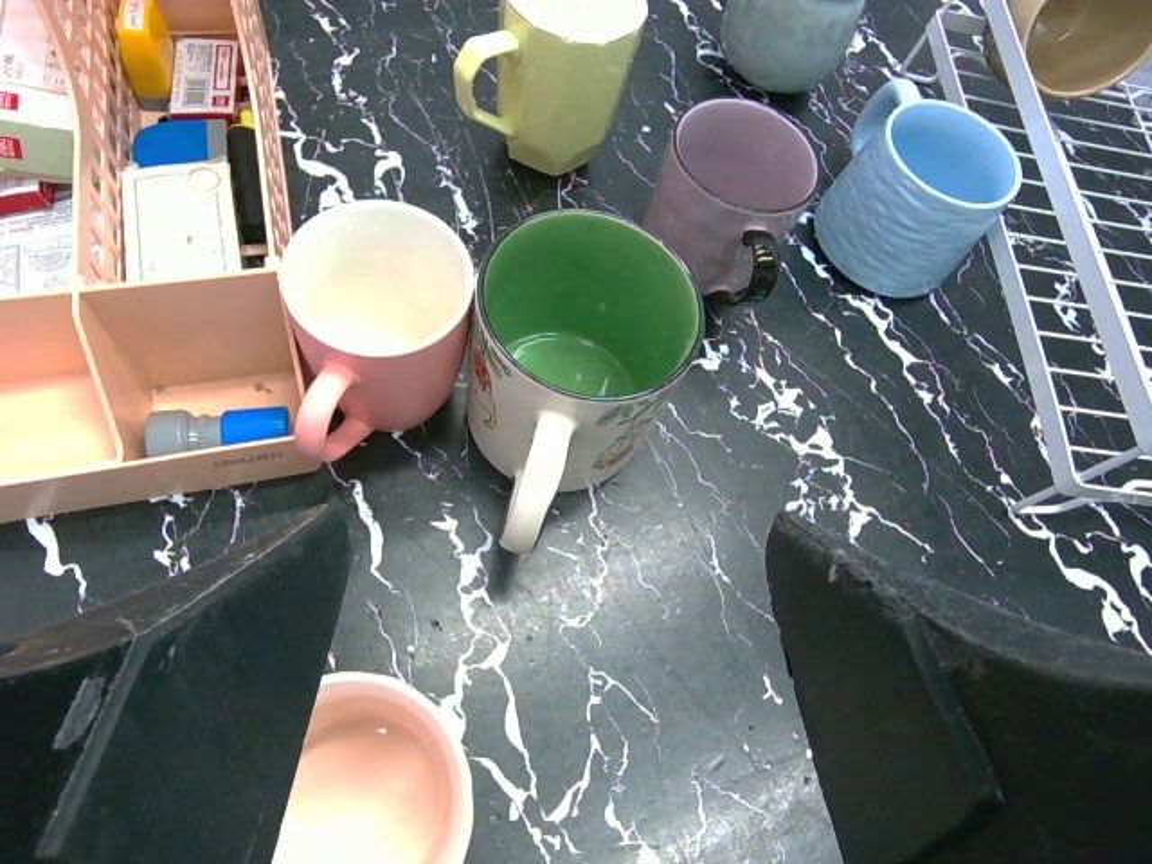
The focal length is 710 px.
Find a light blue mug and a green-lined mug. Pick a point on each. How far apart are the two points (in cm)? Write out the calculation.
Light blue mug: at (913, 206), depth ≈ 42.0 cm
Green-lined mug: at (589, 314), depth ≈ 39.3 cm
Difference in the image plane ≈ 20.8 cm
Depth difference = 42.0 - 39.3 = 2.7 cm
Total distance = √(difference in the image plane² + depth difference²) = √(20.8² + 2.7²) = 21.0 cm
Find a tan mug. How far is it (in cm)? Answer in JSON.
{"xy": [566, 53], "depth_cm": 38.1}
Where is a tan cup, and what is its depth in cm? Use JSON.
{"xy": [1082, 44], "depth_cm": 49.1}
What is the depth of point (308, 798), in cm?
30.3
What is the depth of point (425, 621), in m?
0.346
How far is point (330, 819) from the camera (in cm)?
30.2
